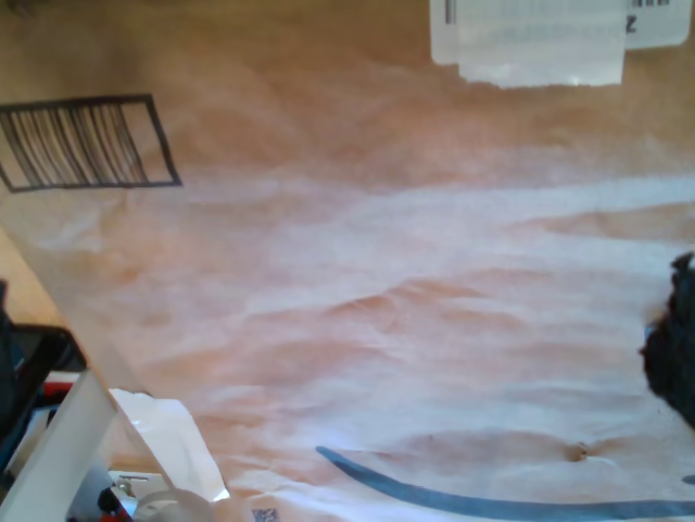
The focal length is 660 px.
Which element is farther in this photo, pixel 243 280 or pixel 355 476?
pixel 355 476

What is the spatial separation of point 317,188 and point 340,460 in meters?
0.229

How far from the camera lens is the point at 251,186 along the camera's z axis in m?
0.258

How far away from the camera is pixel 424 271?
0.290 m

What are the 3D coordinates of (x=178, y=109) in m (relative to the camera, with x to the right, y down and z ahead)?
(-0.059, -0.056, 0.237)

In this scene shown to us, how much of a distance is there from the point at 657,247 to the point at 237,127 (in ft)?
0.551

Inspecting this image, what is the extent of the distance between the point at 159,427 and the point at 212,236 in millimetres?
205

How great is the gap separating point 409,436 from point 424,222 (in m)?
0.173

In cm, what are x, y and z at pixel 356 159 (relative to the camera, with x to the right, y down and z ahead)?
(0.4, -3.9, 24.3)

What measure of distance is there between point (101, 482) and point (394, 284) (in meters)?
0.468

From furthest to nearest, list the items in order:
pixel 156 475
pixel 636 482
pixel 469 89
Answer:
pixel 156 475 → pixel 636 482 → pixel 469 89

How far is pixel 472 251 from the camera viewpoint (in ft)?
0.906

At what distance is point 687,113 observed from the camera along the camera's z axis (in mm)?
215

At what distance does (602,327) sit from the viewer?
0.991 feet

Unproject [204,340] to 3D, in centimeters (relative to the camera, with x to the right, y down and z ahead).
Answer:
(-7.6, 4.1, 35.8)

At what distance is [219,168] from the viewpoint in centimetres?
25.3

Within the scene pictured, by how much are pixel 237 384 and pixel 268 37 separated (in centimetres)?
22.5

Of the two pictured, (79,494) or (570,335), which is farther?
(79,494)

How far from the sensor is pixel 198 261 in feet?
0.985

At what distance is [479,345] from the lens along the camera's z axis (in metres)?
0.325

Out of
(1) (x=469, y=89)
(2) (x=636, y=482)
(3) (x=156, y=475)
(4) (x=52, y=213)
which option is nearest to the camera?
(1) (x=469, y=89)

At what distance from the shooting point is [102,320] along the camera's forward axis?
0.355 m

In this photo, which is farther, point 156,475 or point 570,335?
point 156,475
